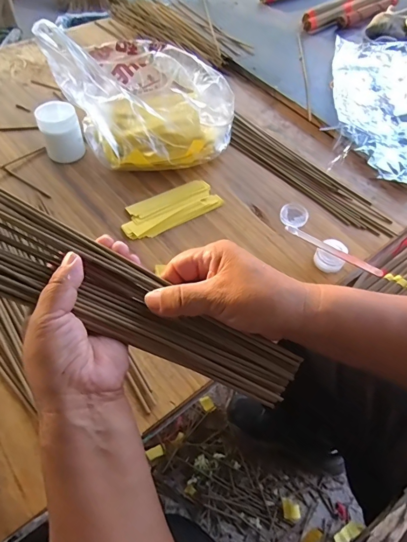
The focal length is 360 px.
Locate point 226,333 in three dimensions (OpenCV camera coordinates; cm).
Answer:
(1.8, 4.8, 27.6)

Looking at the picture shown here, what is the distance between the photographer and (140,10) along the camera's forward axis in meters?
0.788

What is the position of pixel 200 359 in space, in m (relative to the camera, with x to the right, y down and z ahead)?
(-0.002, 0.066, 0.268)

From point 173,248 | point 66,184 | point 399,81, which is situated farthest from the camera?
point 399,81

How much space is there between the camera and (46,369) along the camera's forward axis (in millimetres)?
229

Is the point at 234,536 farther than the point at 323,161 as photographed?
Yes

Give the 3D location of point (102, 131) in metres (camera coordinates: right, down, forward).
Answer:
(-0.141, -0.195, 0.509)

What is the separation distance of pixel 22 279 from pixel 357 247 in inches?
15.70

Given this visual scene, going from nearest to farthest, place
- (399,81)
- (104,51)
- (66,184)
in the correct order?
(66,184)
(104,51)
(399,81)

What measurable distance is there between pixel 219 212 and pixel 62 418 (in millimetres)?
341

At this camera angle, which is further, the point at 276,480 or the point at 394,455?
the point at 276,480

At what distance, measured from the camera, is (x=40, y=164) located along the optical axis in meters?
0.535

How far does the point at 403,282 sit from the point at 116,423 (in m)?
0.830

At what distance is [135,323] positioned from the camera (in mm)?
267

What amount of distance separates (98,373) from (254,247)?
0.285 metres

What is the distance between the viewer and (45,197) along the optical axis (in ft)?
1.634

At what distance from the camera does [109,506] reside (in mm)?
221

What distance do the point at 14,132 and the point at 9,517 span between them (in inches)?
20.51

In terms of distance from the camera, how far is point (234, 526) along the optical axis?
2.162 ft

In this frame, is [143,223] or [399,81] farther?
[399,81]

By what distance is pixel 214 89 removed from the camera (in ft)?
1.686

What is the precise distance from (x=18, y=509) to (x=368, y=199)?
54.9cm

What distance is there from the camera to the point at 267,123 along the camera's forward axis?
0.615 metres
